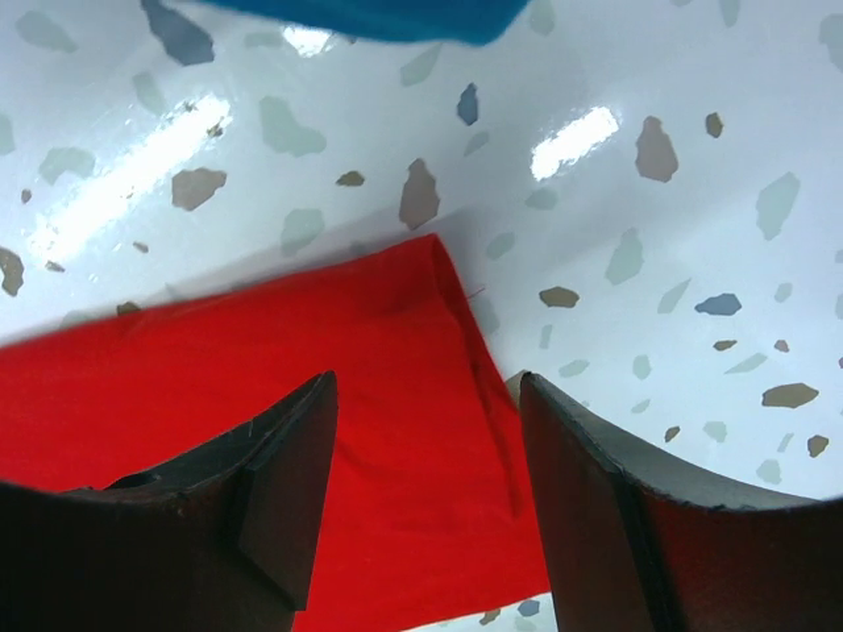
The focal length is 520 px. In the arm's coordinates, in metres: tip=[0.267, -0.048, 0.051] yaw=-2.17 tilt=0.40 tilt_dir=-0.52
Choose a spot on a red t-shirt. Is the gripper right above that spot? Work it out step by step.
Red t-shirt: at (264, 382)
Where the gripper would land: (432, 319)
Error right in the picture ~ -0.066 m
Error up in the picture ~ -0.029 m
Picture right, in the arm's axes = (cos(yaw), sin(yaw)) = (cos(-2.17), sin(-2.17)) = (-0.564, -0.826)
Picture up, in the arm's axes = (-sin(yaw), cos(yaw)) = (0.826, -0.564)
Move = error right * picture right + error up * picture up = -0.066 * (-0.564, -0.826) + (-0.029) * (0.826, -0.564) = (0.013, 0.071) m
Goal = tip + move = (0.267, -0.048) + (0.013, 0.071) = (0.280, 0.023) m
Length of the move = sqrt(0.013**2 + 0.071**2) = 0.072 m
Lined up (within 0.02 m)? 0.072 >= 0.02, so no
